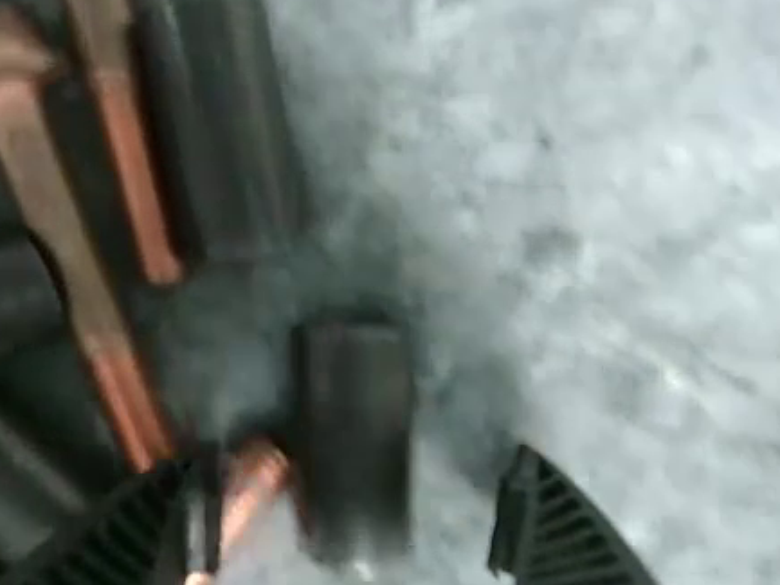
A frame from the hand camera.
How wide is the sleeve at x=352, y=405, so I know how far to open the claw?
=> The sleeve at x=352, y=405: about 1.9 cm.
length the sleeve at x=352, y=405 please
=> About 3.6 cm, I think.
